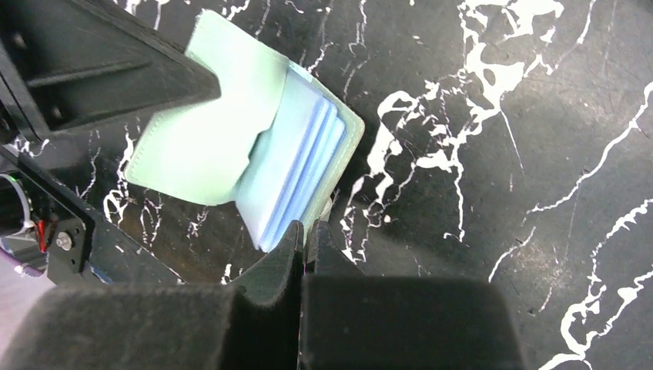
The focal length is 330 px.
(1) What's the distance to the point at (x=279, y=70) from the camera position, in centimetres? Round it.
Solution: About 19 cm.
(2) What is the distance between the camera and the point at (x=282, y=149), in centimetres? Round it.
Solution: About 18 cm.
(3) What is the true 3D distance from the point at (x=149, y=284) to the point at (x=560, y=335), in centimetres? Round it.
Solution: About 32 cm.
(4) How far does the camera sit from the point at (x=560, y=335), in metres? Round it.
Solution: About 0.18 m.
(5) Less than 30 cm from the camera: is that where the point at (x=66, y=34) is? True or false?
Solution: True.
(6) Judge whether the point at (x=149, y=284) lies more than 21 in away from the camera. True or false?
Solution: False.
